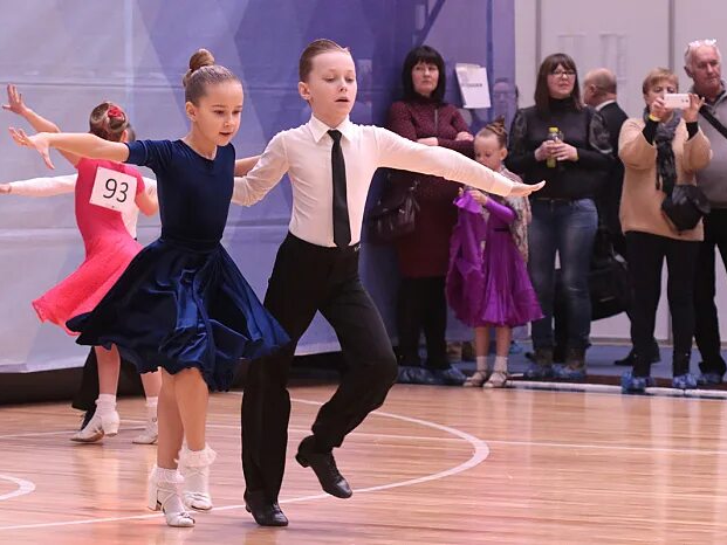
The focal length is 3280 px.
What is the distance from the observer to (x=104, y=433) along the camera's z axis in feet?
46.6

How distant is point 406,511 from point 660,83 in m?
7.87

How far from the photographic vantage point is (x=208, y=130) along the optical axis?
10.3 m

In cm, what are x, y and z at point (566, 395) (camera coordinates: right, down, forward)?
(111, 68, 1805)

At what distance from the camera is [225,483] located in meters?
12.0

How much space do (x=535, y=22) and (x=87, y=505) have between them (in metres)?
13.6

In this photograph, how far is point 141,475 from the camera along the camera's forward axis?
40.9 feet

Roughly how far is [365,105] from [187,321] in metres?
9.39

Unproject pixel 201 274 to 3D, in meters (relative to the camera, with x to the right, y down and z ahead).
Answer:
(-0.50, 0.01, 10.12)

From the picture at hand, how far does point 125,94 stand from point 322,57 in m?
6.69

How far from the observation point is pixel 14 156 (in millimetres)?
16277

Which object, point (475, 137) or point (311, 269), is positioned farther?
point (475, 137)

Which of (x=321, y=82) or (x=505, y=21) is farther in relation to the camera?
(x=505, y=21)

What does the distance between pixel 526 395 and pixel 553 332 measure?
2540 mm

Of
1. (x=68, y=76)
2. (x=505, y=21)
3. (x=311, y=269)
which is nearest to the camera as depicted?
(x=311, y=269)

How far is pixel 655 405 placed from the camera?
16971 millimetres

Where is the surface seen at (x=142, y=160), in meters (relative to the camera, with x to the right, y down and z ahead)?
(-0.68, -0.34, 10.01)

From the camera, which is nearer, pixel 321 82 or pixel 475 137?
pixel 321 82

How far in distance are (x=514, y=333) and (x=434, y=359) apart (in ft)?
6.21

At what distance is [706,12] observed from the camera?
75.2ft

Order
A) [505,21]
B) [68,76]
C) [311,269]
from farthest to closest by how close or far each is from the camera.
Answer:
[505,21]
[68,76]
[311,269]

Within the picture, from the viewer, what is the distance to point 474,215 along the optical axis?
61.8 feet

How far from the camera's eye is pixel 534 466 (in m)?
12.8
